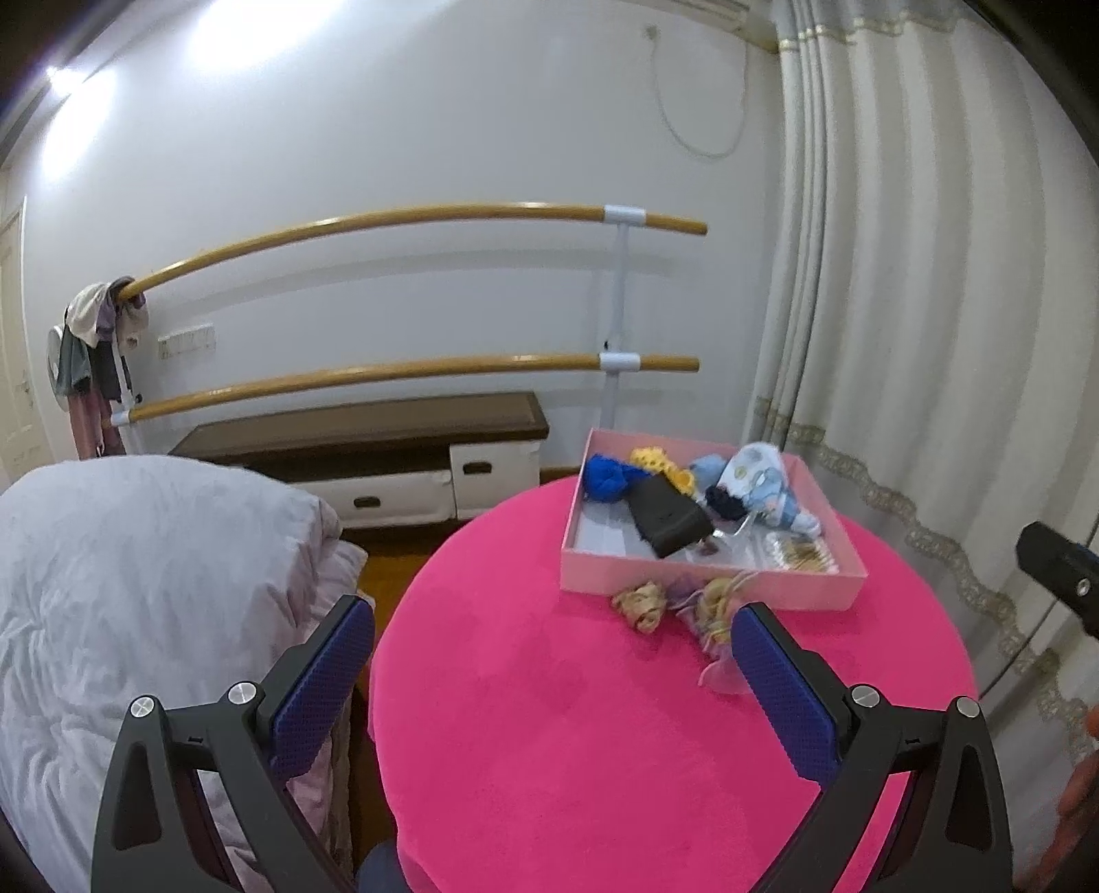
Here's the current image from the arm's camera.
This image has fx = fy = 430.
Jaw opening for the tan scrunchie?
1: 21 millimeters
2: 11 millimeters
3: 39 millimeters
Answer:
3: 39 millimeters
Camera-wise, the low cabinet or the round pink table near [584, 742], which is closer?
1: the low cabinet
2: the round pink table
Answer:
2: the round pink table
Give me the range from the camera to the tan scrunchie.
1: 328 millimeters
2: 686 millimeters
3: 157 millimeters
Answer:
1: 328 millimeters
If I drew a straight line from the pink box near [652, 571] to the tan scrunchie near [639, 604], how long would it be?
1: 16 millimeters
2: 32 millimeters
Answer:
2: 32 millimeters
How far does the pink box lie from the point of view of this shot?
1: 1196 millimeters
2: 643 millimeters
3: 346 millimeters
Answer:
3: 346 millimeters
